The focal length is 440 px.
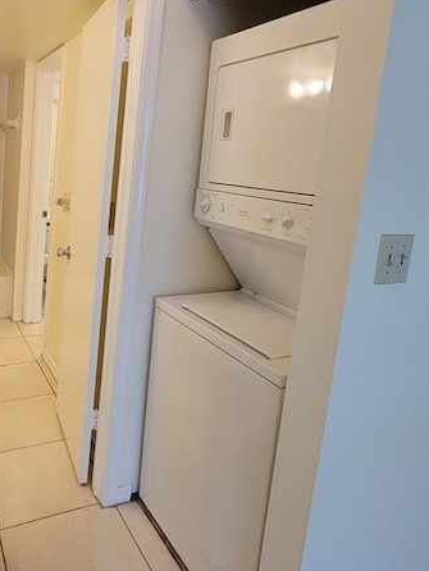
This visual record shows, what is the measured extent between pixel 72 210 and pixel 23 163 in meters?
1.60

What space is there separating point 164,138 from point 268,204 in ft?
1.67

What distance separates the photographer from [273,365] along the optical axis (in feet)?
4.20

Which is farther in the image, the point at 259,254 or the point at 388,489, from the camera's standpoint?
the point at 259,254

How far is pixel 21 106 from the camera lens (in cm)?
330

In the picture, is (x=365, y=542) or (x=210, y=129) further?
(x=210, y=129)

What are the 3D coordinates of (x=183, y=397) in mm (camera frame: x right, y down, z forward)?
(-127, 385, 1633)

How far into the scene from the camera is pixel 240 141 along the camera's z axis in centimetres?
151

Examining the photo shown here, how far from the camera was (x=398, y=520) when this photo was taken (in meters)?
1.39

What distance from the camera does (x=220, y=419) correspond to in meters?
1.46

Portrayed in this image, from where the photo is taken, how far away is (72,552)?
168cm

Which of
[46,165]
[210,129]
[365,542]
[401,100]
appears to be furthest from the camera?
[46,165]

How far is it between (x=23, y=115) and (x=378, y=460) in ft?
10.7

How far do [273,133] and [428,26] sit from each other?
0.53 m

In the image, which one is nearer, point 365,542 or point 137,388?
point 365,542

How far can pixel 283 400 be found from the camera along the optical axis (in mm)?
1236

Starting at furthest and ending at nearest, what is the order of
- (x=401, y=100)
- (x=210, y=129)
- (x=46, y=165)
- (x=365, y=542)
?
(x=46, y=165) → (x=210, y=129) → (x=365, y=542) → (x=401, y=100)

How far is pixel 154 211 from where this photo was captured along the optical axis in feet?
5.47

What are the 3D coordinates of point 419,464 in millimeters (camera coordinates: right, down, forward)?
(537, 469, 1374)

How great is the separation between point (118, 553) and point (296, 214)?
1.39 meters

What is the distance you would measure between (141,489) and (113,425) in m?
0.34

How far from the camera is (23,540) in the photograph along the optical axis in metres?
1.67

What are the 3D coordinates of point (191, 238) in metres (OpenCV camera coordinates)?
(-0.11, -0.20, 1.80)
